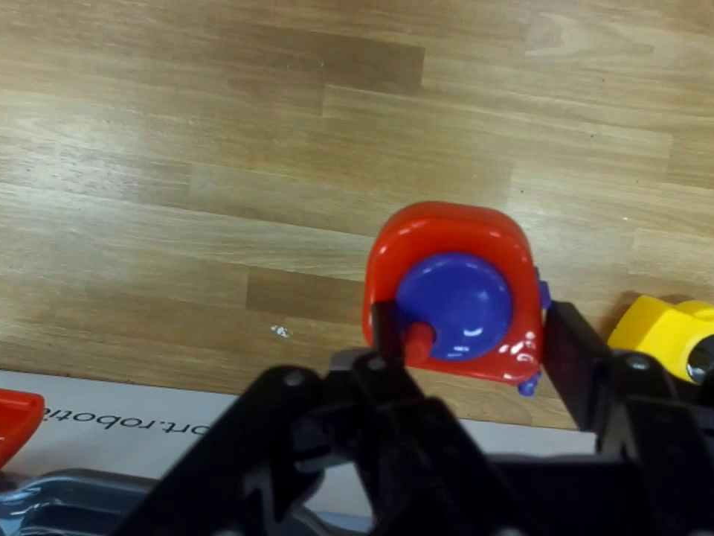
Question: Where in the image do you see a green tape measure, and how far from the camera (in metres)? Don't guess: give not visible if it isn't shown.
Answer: not visible

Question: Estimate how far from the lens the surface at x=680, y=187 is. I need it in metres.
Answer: 0.303 metres

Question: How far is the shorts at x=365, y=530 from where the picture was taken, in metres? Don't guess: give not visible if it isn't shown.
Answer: not visible

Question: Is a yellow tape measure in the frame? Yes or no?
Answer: yes

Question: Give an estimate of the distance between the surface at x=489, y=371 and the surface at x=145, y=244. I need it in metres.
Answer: 0.232 metres

